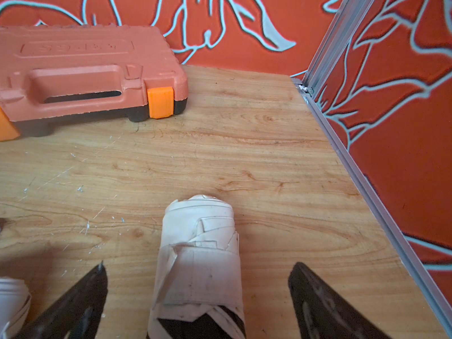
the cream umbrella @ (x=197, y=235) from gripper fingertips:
4.0 centimetres
